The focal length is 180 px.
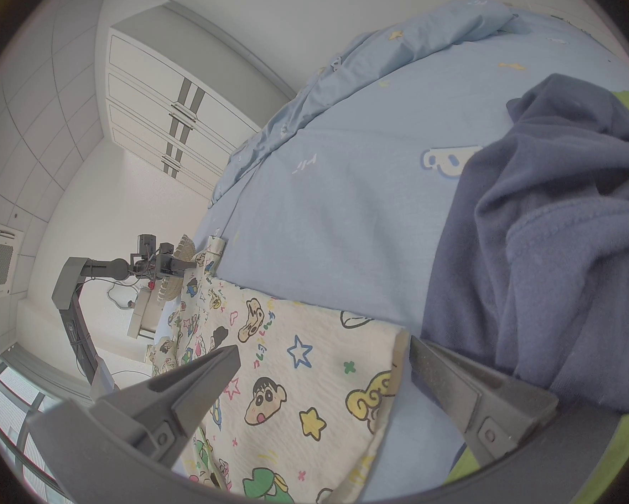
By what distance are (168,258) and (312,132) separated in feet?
1.55

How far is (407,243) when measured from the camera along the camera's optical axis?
4.29 inches

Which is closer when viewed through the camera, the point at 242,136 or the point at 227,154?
the point at 242,136

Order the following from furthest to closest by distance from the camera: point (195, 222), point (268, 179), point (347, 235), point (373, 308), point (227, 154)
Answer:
point (195, 222)
point (227, 154)
point (268, 179)
point (347, 235)
point (373, 308)

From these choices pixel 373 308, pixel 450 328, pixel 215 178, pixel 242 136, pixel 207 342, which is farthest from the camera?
pixel 215 178

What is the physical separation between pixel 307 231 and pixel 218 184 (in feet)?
3.35

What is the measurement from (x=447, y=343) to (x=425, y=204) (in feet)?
0.29

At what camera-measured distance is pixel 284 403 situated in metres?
0.11

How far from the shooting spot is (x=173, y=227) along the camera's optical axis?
87.36 inches

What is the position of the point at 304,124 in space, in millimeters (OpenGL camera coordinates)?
(-28, 334, -426)

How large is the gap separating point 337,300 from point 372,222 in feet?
0.21

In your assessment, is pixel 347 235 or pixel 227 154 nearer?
pixel 347 235

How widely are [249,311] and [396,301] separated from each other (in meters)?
0.16

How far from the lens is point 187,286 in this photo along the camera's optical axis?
39.9 cm

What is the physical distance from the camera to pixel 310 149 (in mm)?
305

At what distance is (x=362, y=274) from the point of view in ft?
0.40

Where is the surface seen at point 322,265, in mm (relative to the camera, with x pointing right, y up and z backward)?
(7, -11, -153)

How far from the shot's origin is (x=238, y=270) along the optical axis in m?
0.28

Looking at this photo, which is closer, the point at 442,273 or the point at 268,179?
the point at 442,273

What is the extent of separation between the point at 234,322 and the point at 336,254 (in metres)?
0.15

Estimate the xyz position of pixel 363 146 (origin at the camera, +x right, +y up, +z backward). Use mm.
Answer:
(56, 122, -193)

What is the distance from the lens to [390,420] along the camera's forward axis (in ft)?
0.22

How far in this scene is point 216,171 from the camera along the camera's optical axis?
1.63 metres
